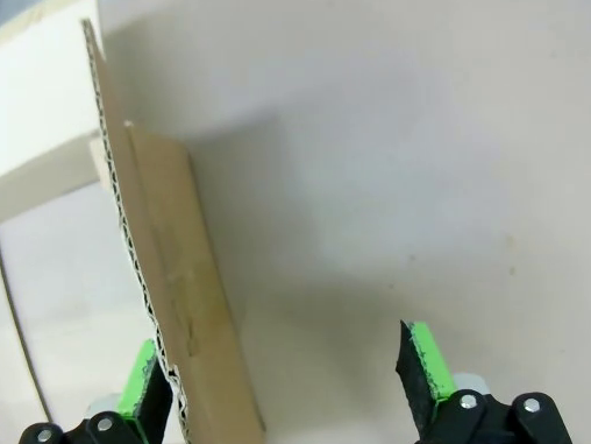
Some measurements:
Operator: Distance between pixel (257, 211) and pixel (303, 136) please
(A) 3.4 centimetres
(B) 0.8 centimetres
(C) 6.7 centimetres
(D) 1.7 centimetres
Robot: (C)
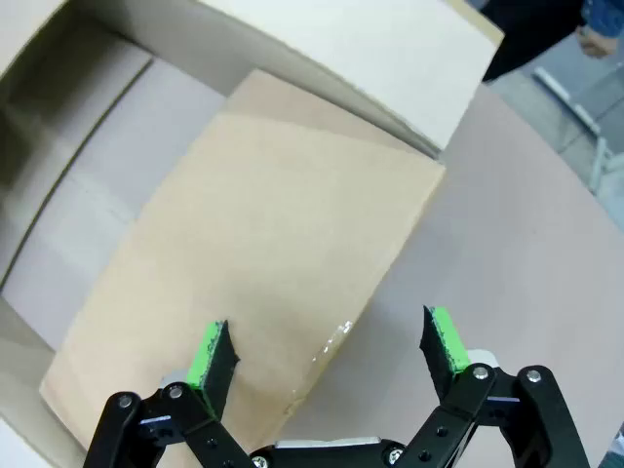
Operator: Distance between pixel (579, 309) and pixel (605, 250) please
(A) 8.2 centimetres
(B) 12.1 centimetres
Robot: (A)
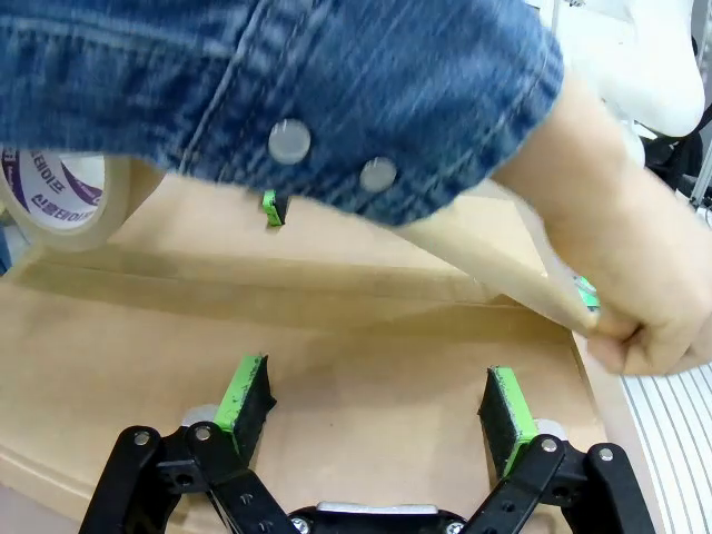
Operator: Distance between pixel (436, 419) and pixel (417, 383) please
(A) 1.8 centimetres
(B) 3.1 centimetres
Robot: (A)
